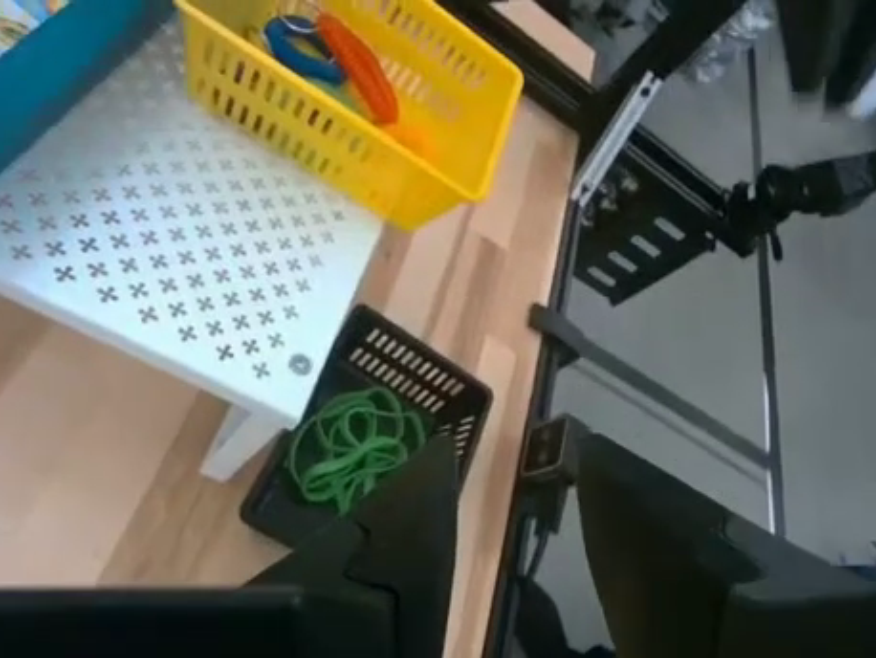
left or right from the fingertips to the black basket at (379, 356) ... Left
delta to the yellow basket at (456, 83) (gripper frame) ... Left by 2 cm, then up by 8 cm, then forward by 28 cm
the black basket at (379, 356) ahead of fingertips along the gripper's pointing direction ... 31 cm
